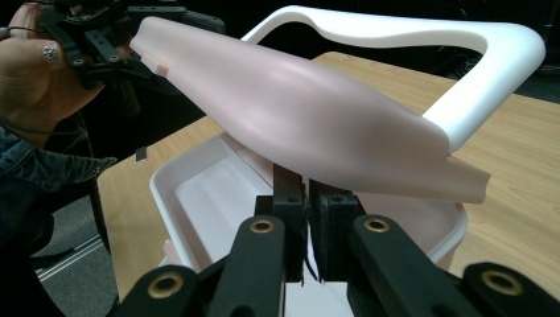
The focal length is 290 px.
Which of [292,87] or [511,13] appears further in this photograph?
[511,13]

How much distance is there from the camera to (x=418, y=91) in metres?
0.50

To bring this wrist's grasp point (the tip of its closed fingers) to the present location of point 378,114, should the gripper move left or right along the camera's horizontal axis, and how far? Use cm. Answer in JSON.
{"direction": "right", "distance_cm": 1.8}

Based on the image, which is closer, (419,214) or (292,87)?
(292,87)

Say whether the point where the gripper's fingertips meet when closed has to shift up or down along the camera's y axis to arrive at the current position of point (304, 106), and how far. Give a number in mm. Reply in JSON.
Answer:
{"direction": "up", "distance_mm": 20}

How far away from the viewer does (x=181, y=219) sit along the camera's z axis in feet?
0.82

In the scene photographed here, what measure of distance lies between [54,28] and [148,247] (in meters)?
0.27

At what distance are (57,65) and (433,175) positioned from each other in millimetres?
273

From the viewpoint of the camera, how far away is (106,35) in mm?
229

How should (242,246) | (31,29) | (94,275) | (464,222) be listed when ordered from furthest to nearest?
1. (94,275)
2. (31,29)
3. (464,222)
4. (242,246)

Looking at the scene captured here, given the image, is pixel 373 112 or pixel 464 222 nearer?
pixel 373 112

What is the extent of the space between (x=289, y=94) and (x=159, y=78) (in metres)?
0.17

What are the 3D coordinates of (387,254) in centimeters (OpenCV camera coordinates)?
(2.3, 2.0, 6.1)

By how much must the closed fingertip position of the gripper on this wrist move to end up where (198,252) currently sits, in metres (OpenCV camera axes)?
(-0.070, 0.066, 0.106)

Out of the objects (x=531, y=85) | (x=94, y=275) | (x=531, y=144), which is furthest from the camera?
(x=531, y=85)

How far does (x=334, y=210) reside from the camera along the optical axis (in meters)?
0.08

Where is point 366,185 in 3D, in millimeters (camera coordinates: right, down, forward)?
(26, 8, 86)

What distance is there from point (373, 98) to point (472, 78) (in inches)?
2.36

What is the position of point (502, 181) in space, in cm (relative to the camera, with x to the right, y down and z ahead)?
(25.5, 2.7, 32.5)

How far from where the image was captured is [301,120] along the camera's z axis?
0.255 ft

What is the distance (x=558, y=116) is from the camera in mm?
380

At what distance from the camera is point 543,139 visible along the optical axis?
0.36 m

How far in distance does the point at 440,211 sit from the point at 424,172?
0.10 metres

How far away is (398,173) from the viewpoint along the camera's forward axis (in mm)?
90

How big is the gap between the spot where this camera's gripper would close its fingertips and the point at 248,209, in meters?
0.14

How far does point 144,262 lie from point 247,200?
201 millimetres

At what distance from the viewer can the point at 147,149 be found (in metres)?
0.57
